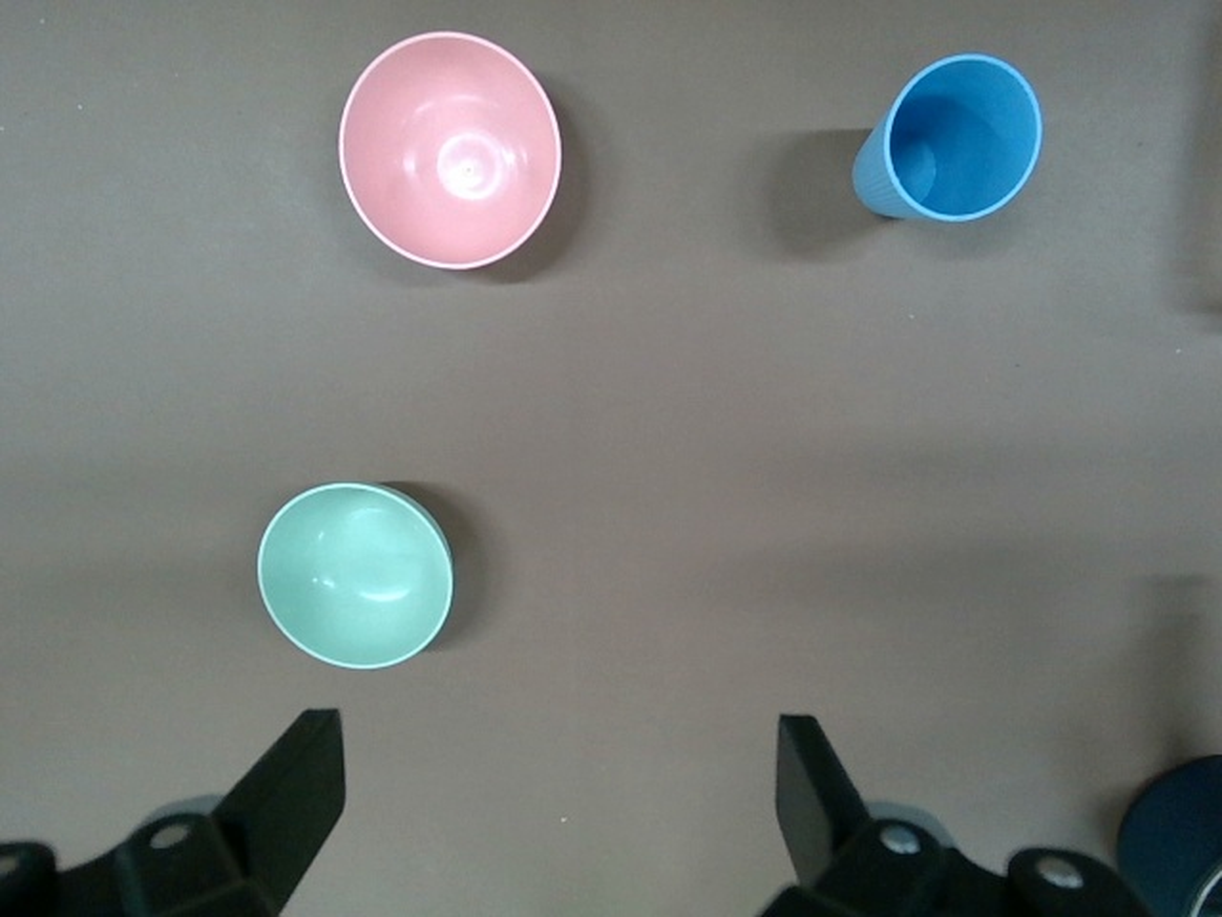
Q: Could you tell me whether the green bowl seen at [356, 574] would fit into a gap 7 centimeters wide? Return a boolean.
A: false
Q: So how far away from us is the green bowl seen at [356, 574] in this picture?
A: approximately 55.6 centimeters
